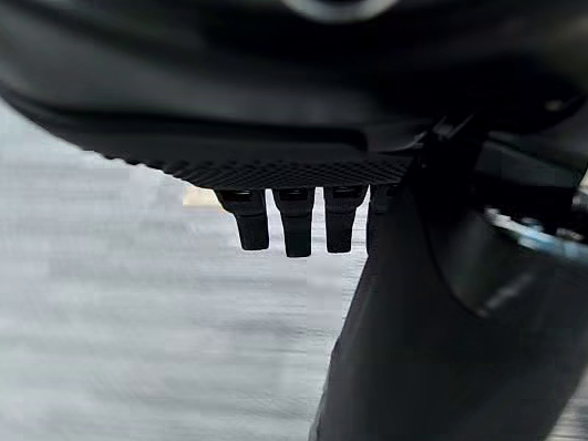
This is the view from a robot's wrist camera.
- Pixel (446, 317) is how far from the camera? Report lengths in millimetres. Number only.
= 62
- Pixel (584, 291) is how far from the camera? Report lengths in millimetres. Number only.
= 52
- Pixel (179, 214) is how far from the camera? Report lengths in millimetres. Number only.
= 749
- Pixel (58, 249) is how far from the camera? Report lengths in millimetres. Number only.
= 762
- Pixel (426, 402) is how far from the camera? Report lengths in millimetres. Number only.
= 69
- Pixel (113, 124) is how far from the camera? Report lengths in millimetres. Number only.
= 63
